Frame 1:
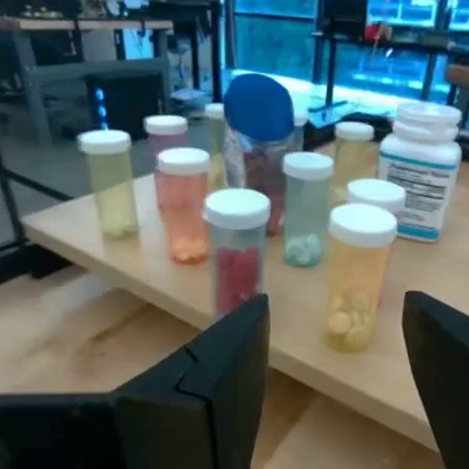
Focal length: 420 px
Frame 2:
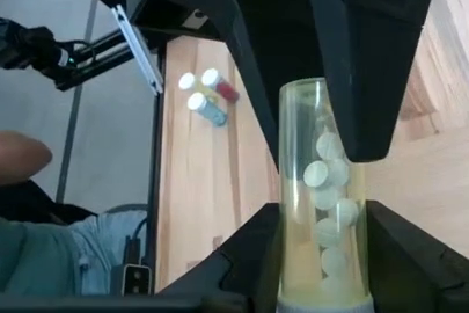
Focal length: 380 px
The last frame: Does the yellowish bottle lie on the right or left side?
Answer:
right
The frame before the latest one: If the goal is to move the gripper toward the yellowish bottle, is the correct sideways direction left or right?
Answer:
left
